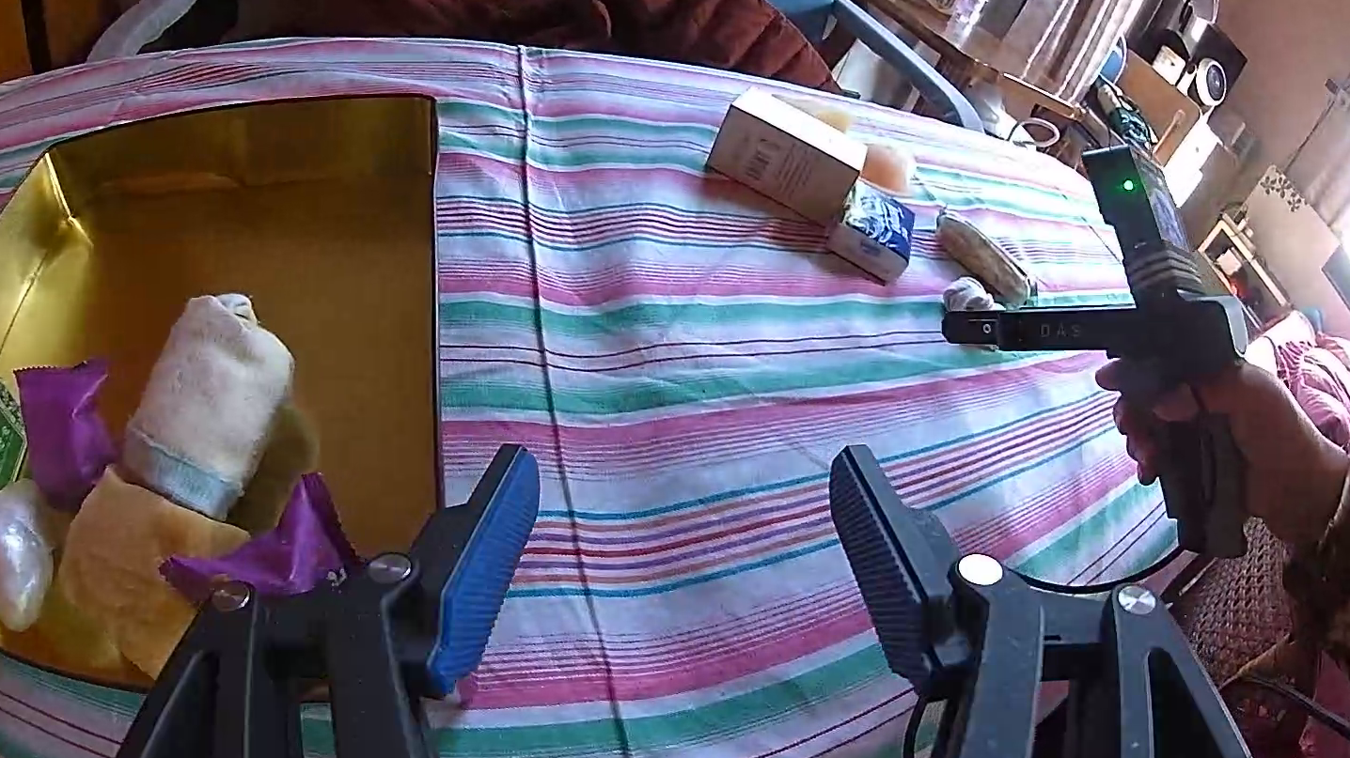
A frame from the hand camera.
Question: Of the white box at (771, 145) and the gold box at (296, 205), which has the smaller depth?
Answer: The gold box, it seems.

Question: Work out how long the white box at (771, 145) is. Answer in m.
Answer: Around 0.097 metres long.

